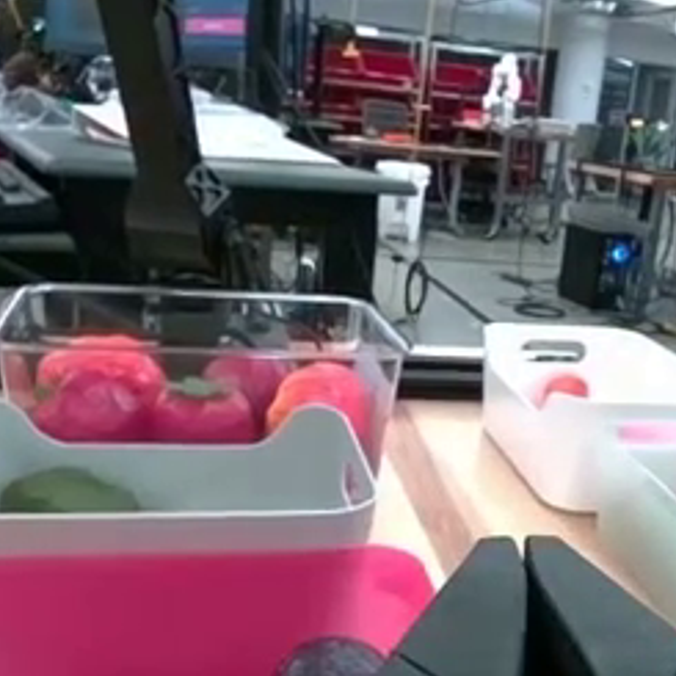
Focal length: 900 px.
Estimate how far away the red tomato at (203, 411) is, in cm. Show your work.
Real span ~ 6.0 cm
Opposite edges: (153, 411), (252, 411)
Span in the image = 252 - 153 = 99 px
Depth = focal length * real span / span in the image = 900 * 6.0 / 99 = 54.5 cm
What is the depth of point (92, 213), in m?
1.238
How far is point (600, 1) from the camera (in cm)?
456.5
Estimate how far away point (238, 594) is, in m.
0.368
